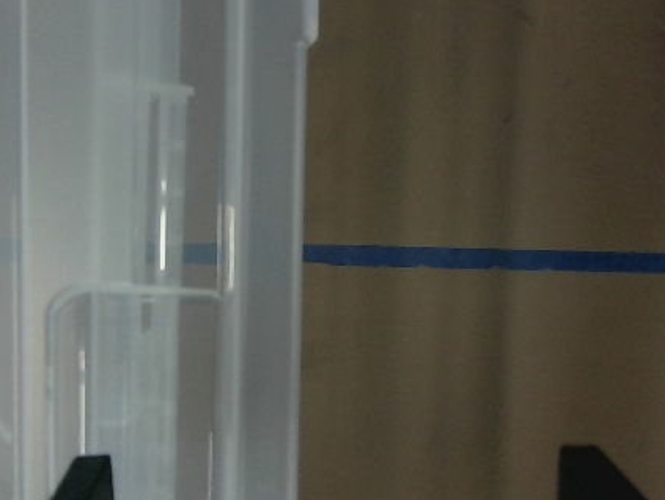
How far does the camera sit from the spot at (513, 113)? (in mm) Digits only. 349
Can you tell how far the spot at (595, 217) is from the camera? (in mm) Digits only. 362
I'm wondering how far the spot at (450, 200) is from the spot at (513, 113). (in mm) Digits only. 50
Report the depth value at the spot at (367, 8). (in mm) Digits only. 333
Tell me how far it is between the spot at (367, 8) and the spot at (450, 379). (in mm) Digits only. 182
